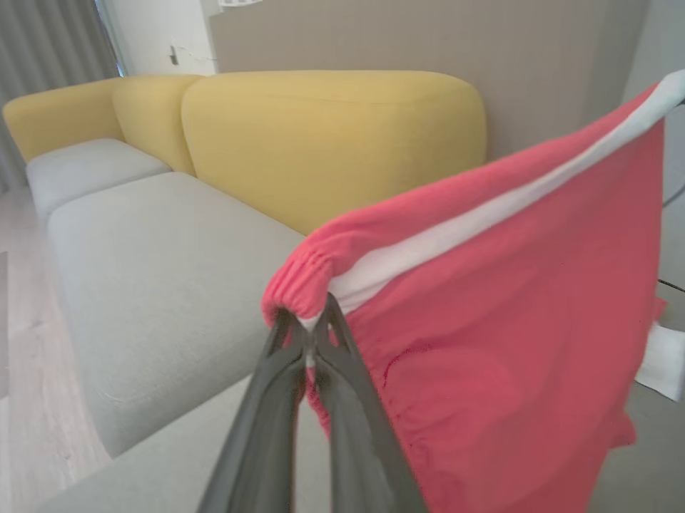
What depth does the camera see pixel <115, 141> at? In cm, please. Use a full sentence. Pixel <115, 141> appears at a camera distance of 207.9 cm.
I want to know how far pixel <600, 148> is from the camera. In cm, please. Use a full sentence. In camera coordinates, pixel <600, 148> has a depth of 16.0 cm.
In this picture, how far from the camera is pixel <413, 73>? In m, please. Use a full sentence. Pixel <413, 73> sits 0.739 m from the camera.
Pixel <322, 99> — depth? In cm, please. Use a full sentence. Measured from the camera, pixel <322, 99> is 77.6 cm away.
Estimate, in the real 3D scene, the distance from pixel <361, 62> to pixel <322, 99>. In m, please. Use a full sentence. A string stretched from pixel <361, 62> to pixel <322, 99> would measure 0.330 m.
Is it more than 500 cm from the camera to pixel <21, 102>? nope
